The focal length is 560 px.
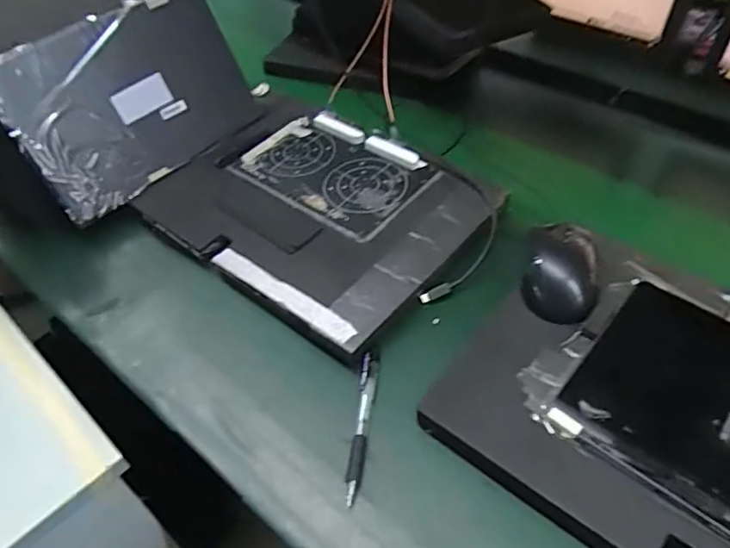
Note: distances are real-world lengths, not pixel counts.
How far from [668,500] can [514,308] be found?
0.611ft

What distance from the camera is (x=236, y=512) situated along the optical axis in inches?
39.76

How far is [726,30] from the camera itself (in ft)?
2.130

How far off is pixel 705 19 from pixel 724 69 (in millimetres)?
318

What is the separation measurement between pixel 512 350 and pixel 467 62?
0.479 metres

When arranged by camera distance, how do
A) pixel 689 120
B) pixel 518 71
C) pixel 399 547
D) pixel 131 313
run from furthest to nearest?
pixel 518 71 > pixel 689 120 > pixel 131 313 > pixel 399 547

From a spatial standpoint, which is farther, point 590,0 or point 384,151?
point 590,0

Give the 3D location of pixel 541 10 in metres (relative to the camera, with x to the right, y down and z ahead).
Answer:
(0.205, -0.306, 0.649)

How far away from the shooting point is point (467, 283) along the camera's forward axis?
1.762 feet

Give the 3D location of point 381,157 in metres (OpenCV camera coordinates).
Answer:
(0.018, -0.128, 0.613)

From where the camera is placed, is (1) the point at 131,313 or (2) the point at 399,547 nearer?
(2) the point at 399,547

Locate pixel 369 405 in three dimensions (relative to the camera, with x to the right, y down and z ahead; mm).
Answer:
(4, 107, 456)

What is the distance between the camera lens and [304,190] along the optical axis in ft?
1.938

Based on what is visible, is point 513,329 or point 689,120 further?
point 689,120

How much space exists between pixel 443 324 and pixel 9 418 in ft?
1.548

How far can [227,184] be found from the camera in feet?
1.954

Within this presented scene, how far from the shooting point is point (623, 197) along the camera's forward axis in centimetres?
72.4

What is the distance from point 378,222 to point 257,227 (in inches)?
4.75

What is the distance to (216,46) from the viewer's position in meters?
0.626

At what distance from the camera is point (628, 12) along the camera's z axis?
2.352 feet

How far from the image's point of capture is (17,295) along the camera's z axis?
0.850 metres

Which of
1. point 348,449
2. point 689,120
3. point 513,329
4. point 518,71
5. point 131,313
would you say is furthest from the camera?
point 518,71

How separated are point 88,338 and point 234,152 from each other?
0.246m
